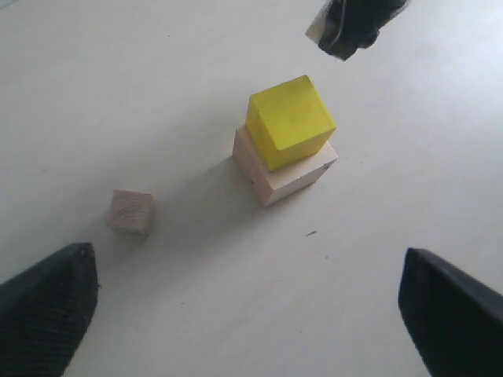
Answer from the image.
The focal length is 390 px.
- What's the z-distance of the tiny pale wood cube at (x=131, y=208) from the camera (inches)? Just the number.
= 16.0
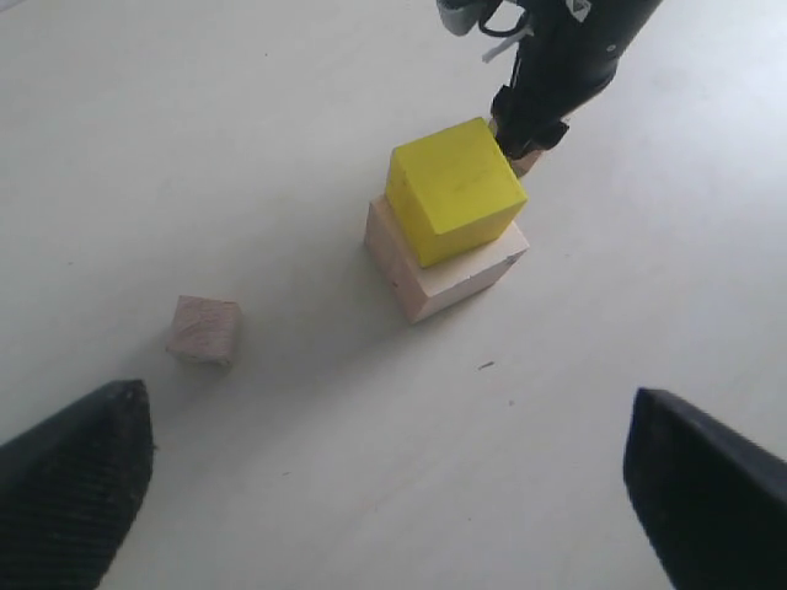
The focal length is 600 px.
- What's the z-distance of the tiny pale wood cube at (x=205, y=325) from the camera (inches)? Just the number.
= 16.0
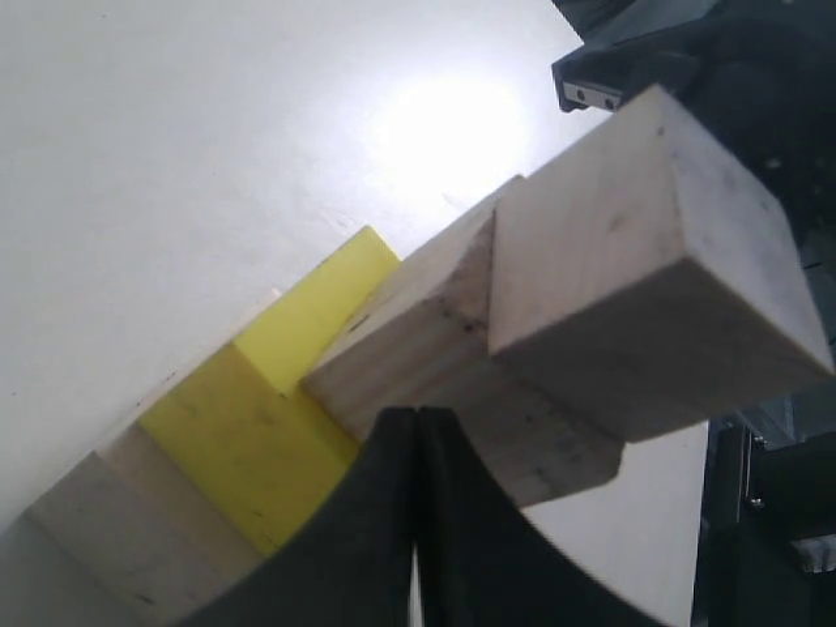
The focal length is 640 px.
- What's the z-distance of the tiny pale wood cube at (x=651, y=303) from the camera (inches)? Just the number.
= 3.6
